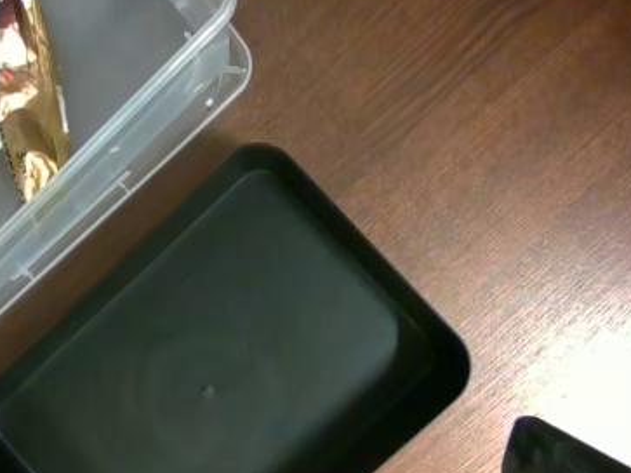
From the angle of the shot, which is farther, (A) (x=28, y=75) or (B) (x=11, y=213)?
(B) (x=11, y=213)

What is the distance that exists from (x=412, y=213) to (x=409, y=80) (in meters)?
0.084

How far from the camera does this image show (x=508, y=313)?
0.370 metres

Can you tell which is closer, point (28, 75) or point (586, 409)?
point (28, 75)

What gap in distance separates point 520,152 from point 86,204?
27.4 cm

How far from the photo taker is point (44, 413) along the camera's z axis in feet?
1.141

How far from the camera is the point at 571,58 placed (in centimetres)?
37.7

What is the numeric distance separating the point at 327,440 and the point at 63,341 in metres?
0.181

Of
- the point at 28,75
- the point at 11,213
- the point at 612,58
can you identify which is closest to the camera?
the point at 28,75

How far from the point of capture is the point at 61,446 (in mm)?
348

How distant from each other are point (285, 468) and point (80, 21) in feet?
1.057

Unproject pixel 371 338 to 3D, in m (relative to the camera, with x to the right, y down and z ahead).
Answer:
(0.034, 0.064, 0.365)

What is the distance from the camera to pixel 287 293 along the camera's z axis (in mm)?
361

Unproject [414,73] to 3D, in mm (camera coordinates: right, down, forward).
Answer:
(61, -103, 371)

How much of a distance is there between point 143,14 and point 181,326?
0.207 metres

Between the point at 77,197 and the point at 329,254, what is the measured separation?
0.158m

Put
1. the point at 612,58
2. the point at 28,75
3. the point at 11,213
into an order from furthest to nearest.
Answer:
1. the point at 612,58
2. the point at 11,213
3. the point at 28,75

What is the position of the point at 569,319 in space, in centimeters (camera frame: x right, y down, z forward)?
(15.4, 5.1, 37.3)

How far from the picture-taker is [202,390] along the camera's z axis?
0.355 m

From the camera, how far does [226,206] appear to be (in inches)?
14.17

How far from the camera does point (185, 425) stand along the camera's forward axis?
0.354 m

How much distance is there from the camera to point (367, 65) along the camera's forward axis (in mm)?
369
